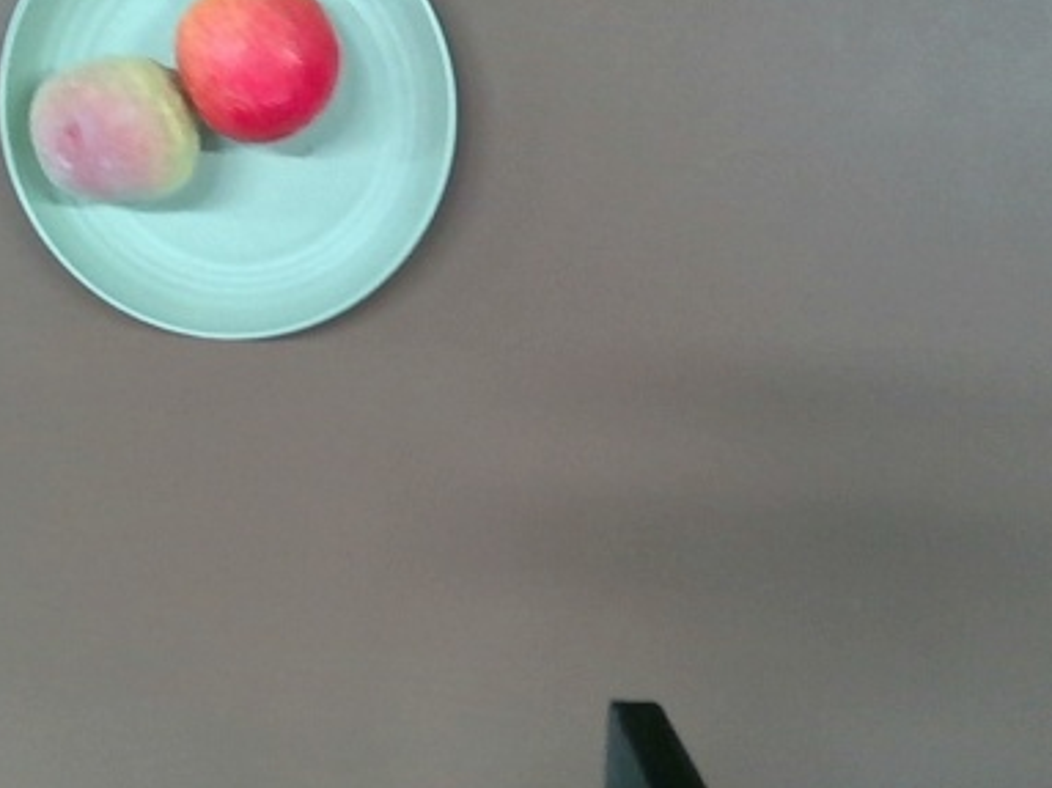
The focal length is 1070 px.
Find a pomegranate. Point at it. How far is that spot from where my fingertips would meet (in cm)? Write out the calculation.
Where the fingertips would meet: at (305, 723), depth ≈ 16.4 cm
Pomegranate: at (254, 45), depth ≈ 47.3 cm
Forward = object depth - fingertip depth = 47.3 - 16.4 = 30.9 cm
Right of the fingertips ≈ -4.3 cm
Down from the fingertips ≈ -18.9 cm
Straight-line distance = sqrt(forward^2 + right^2 + down^2) = sqrt(30.9^2 + (-4.3)^2 + (-18.9)^2) = 36.5 cm
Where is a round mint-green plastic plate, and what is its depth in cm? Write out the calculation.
Pixel: (287, 229)
Edge pixels: (1, 107), (454, 107)
Span in pixels = 454 - 1 = 453 px
Physical span ≈ 22.5 cm
Depth = focal length * physical span / span in pixels = 1070 * 22.5 / 453 = 53.1 cm
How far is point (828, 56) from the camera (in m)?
0.534
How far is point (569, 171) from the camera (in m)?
0.549
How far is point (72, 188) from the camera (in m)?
0.512
